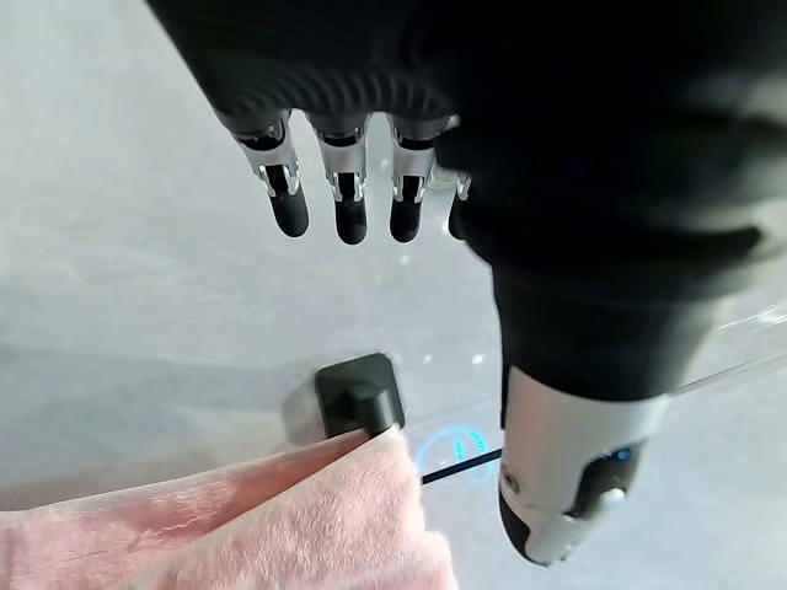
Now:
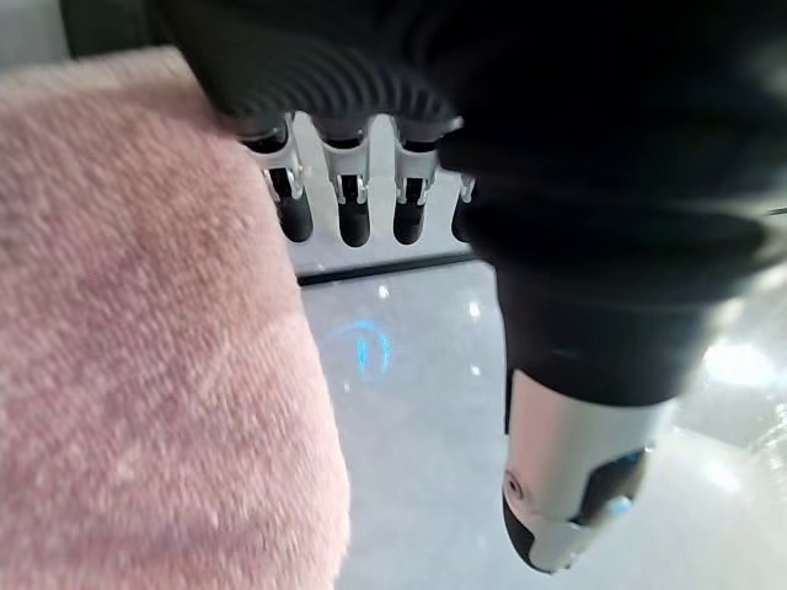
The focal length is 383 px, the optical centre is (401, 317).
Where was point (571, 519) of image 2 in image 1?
on the gripper
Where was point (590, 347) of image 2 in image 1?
on the gripper
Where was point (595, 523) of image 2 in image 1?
on the gripper
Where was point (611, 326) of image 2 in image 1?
on the gripper
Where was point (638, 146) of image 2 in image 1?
on the gripper
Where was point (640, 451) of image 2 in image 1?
on the gripper
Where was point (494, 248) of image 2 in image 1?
on the gripper
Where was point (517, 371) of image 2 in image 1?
on the gripper
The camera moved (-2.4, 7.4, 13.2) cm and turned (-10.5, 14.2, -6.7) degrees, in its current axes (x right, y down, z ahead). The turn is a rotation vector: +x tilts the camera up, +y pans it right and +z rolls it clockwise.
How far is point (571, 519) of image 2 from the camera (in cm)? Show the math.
Match in image 1: it moves with the camera, so can't triangulate
Depth by eye ≈ 10.6 cm
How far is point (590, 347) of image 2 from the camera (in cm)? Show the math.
Match in image 1: it moves with the camera, so can't triangulate
Depth by eye ≈ 7.3 cm
